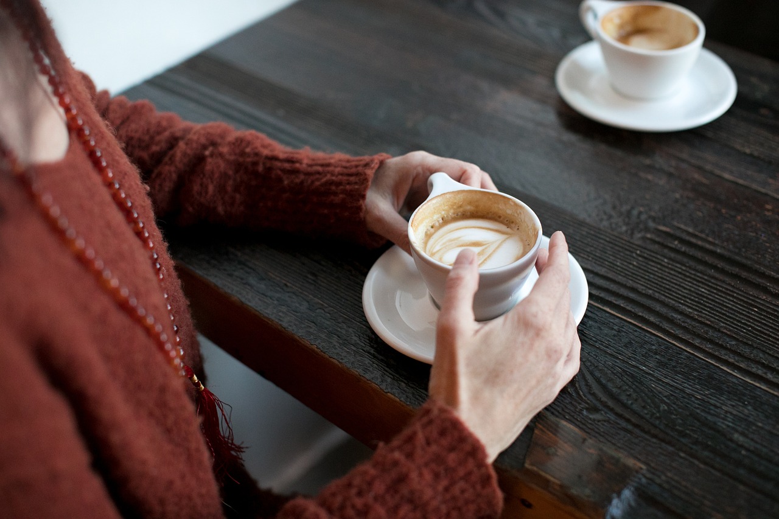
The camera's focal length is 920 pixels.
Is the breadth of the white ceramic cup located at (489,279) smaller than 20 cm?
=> Yes
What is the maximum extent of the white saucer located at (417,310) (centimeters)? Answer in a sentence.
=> It's about 15.2 cm long.
